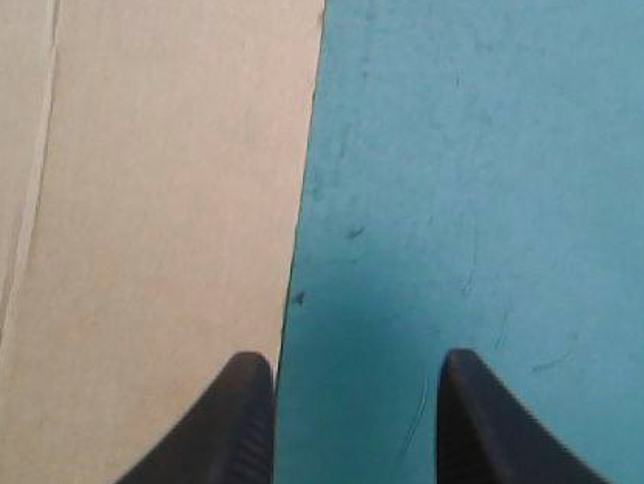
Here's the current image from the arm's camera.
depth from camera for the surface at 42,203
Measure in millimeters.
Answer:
The camera is 287 millimeters from the surface at 42,203.
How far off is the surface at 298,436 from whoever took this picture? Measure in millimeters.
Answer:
Approximately 280 millimeters.
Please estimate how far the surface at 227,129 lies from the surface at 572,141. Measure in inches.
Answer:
Best guess: 5.1 inches.
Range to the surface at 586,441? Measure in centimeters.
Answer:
The depth is 27.6 centimeters.
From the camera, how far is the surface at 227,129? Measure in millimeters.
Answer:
It's roughly 287 millimeters from the lens.
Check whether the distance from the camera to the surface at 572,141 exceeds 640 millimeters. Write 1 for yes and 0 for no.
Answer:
0
